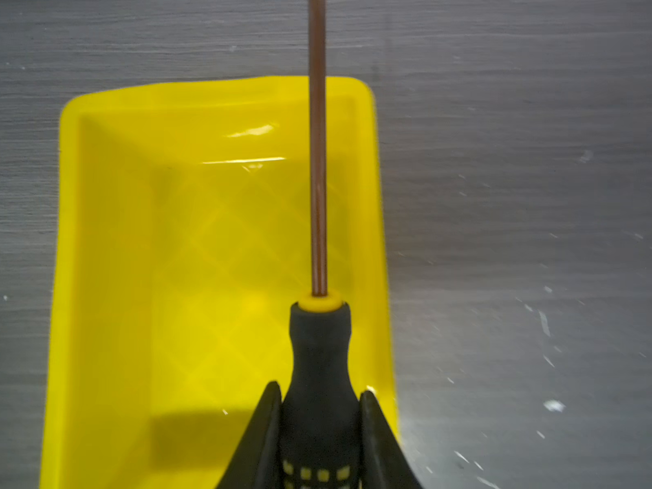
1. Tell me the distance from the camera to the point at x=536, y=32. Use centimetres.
approx. 21.8 centimeters
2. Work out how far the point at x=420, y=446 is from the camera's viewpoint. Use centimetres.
approx. 19.5 centimeters
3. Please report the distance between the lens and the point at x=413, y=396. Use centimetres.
approx. 19.8 centimeters
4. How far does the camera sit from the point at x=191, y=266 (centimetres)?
approx. 21.1 centimeters
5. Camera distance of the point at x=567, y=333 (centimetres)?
approx. 19.5 centimeters
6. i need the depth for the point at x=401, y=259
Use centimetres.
approx. 20.7 centimeters
